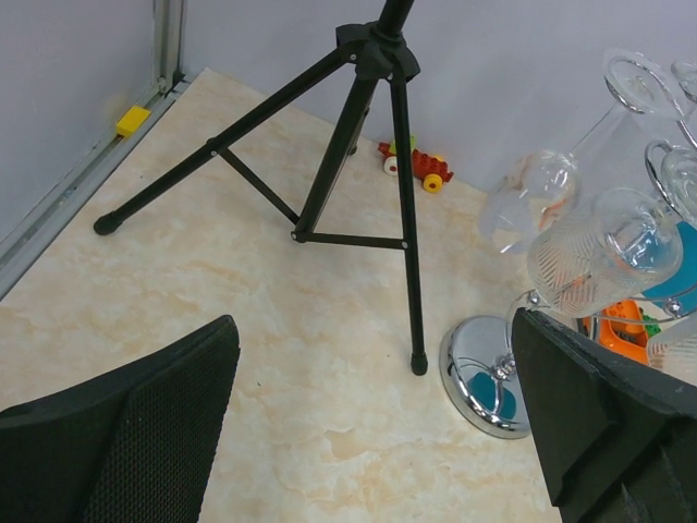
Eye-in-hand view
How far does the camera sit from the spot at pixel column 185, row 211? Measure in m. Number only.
0.539

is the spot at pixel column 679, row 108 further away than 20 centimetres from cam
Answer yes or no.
Yes.

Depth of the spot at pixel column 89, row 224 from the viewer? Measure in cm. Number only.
49.0

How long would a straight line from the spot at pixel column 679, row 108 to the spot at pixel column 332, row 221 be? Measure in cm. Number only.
38.9

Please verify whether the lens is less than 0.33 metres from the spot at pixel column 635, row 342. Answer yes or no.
No.

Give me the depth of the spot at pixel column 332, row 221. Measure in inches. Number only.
23.8

